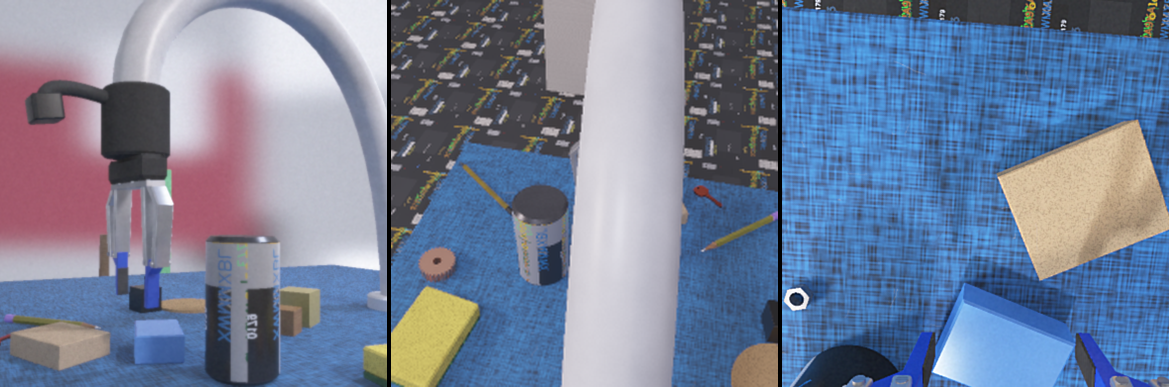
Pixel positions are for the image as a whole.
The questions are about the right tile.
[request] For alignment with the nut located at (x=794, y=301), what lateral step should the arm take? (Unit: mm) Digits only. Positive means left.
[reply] 123
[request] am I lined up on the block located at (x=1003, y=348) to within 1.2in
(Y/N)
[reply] Y
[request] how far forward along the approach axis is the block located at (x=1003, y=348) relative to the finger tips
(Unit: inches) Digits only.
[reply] 1.2
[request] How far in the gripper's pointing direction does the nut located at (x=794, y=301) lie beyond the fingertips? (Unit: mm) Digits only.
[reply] 51
